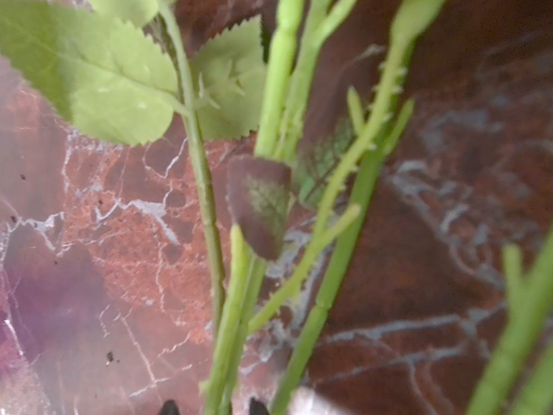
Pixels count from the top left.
So which is further, the point at (522, 258) or the point at (8, 194)? the point at (8, 194)
Say the depth of the point at (193, 186). Answer in m. 0.118m
I'm wondering how far the point at (145, 78) is from the point at (8, 194). Answer in m. 0.158m
The point at (517, 177) is how far from the camera? Answer in m. 0.086m
Between the point at (145, 78) and the point at (11, 366), what's closest to the camera? the point at (145, 78)
